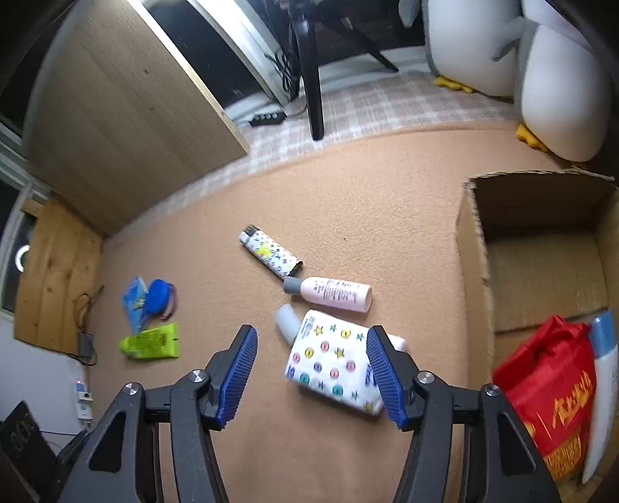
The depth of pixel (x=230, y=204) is 29 centimeters.
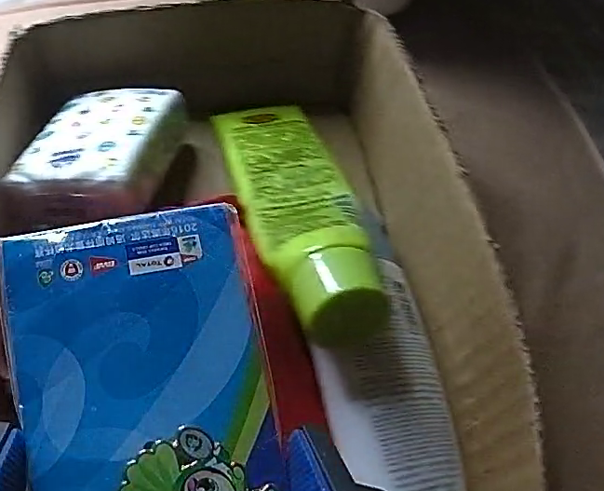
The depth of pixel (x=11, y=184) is 20 centimeters.
